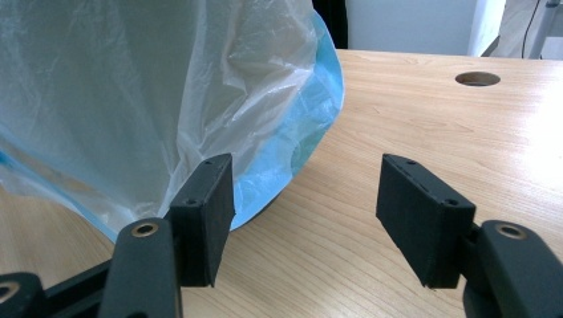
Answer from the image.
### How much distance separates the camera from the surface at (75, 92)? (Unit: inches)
Roughly 5.0 inches

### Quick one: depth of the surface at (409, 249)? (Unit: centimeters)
Roughly 8.4 centimeters

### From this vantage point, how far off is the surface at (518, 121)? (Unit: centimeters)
Roughly 28.4 centimeters

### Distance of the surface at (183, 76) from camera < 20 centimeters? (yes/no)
Yes

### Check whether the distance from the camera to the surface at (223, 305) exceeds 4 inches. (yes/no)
Yes

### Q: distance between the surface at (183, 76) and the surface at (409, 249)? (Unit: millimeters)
Roughly 119 millimeters

